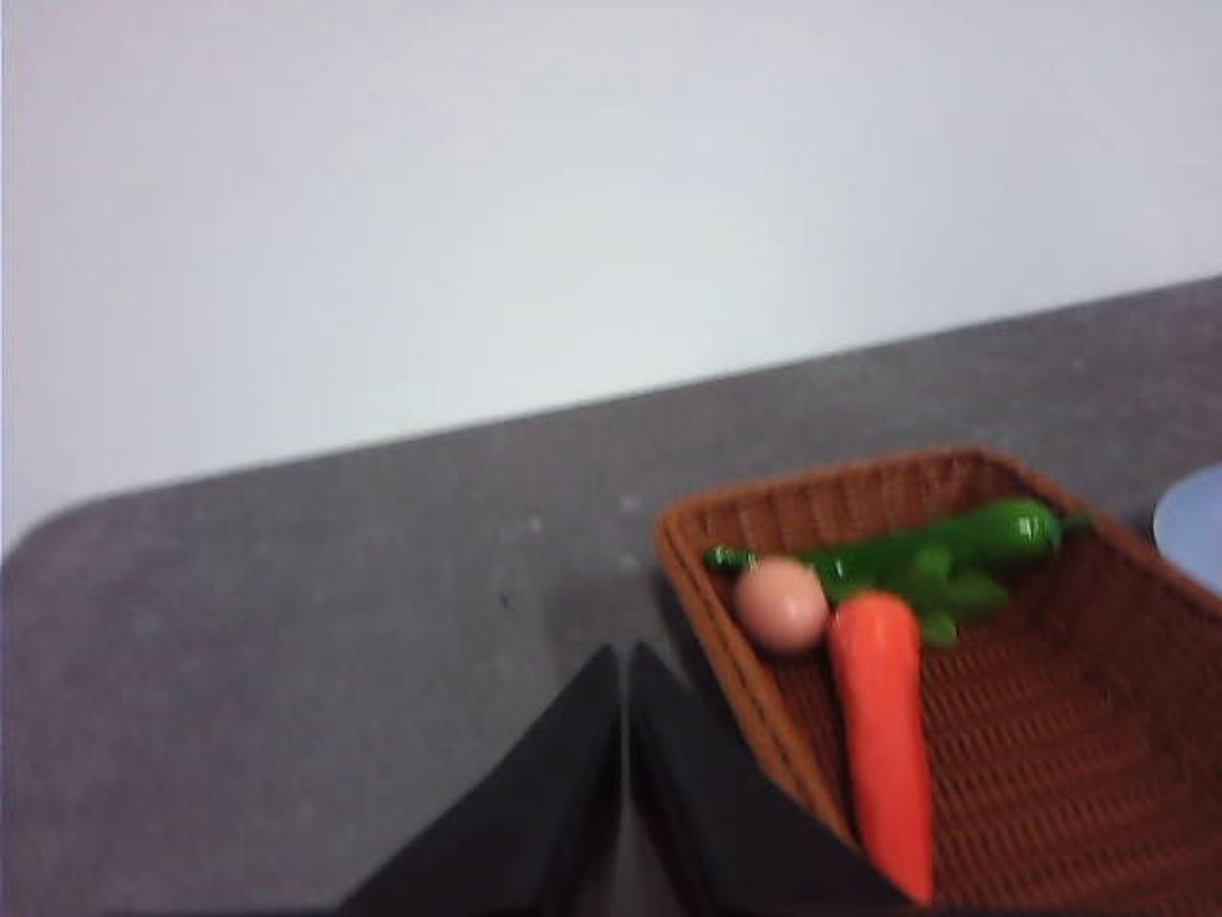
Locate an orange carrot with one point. x=888, y=736
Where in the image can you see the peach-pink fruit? x=781, y=604
